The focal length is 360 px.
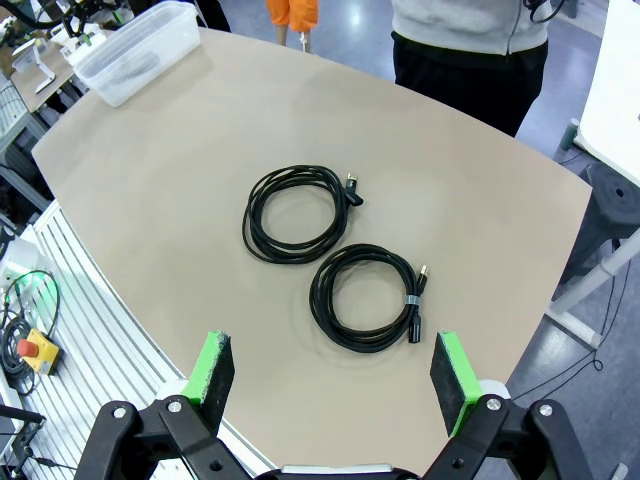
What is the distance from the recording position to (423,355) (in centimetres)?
40.9

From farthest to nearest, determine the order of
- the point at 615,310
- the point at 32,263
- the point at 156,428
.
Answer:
1. the point at 615,310
2. the point at 32,263
3. the point at 156,428

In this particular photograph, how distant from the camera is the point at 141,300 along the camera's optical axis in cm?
49.9

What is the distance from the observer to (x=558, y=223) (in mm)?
453

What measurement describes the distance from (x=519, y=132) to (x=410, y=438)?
177.2cm

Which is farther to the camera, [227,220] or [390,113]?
[390,113]

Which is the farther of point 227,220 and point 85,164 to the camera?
point 85,164

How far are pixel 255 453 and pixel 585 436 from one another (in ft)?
4.03

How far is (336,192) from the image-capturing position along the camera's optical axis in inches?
20.06

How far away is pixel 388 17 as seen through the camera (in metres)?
2.29

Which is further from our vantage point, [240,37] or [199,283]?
[240,37]

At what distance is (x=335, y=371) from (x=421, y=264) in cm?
17.6

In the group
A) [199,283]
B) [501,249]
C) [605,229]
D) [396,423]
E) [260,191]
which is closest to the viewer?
[396,423]

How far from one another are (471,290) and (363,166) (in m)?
0.25

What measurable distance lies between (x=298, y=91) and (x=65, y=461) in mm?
910

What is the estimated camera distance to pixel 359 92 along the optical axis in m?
0.62

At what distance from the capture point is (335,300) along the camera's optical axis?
456mm

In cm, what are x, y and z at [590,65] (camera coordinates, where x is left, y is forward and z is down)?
(-191.9, 181.8, -131.7)

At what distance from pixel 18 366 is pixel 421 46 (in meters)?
1.20

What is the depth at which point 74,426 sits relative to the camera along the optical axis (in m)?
0.56

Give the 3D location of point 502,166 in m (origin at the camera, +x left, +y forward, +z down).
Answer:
(-0.283, 0.508, -0.131)

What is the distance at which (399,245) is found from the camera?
0.48 meters

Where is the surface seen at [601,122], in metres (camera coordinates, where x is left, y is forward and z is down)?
(-0.557, 0.533, -0.254)
